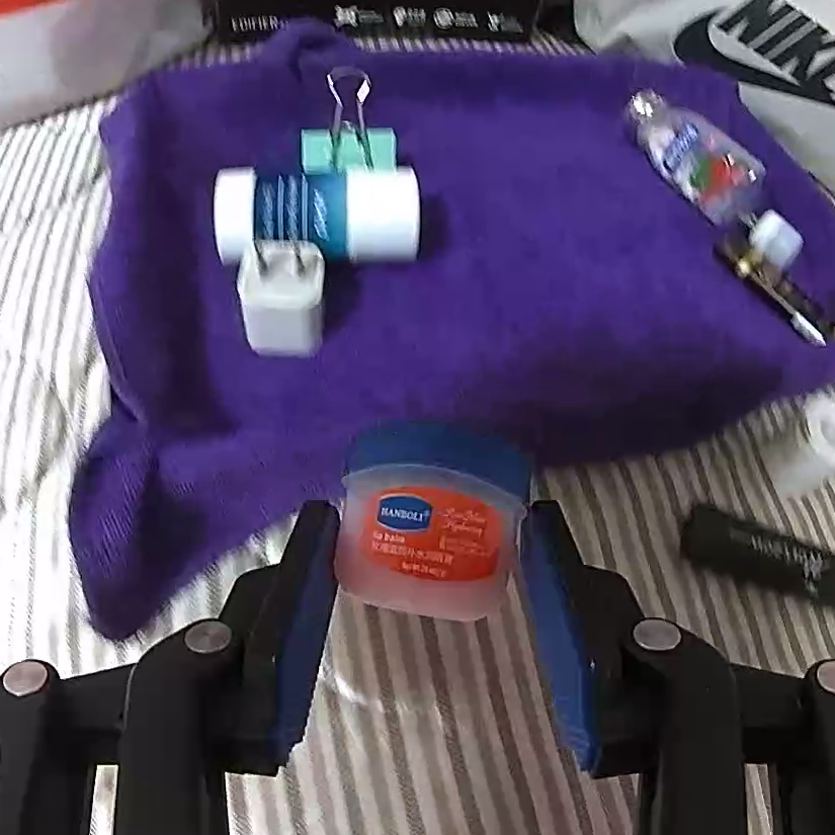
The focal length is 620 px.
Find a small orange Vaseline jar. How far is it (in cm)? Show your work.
Location: (435, 505)
Edges: (410, 611), (448, 426)
Size in pixels = √((448 − 410)² + (611 − 426)²) = 189 px
Actual size ≈ 3.5 cm
Depth = focal length × actual size / size in pixels = 620 × 3.5 / 189 = 11.5 cm
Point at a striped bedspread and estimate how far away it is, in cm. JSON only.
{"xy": [429, 829], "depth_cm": 13.8}
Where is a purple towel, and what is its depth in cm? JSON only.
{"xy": [570, 313], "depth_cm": 24.4}
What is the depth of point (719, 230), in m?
0.29
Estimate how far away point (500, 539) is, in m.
0.11
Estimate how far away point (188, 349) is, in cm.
20.6
